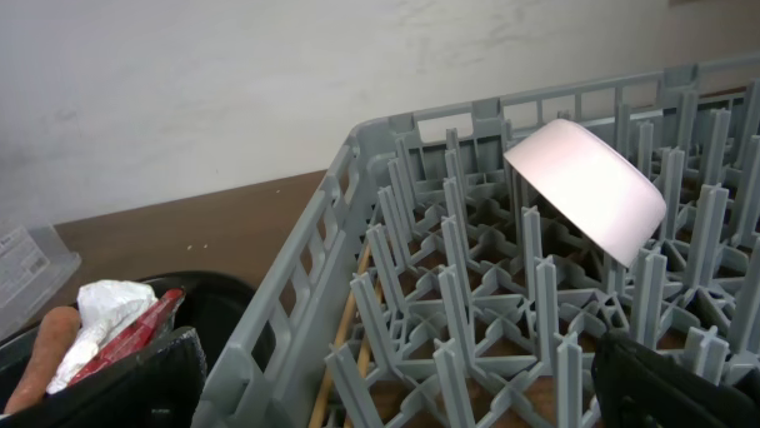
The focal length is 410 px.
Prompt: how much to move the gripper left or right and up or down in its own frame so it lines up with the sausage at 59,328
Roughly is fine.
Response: left 33 centimetres / down 20 centimetres

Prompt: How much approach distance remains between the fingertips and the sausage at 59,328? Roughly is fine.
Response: 23 centimetres

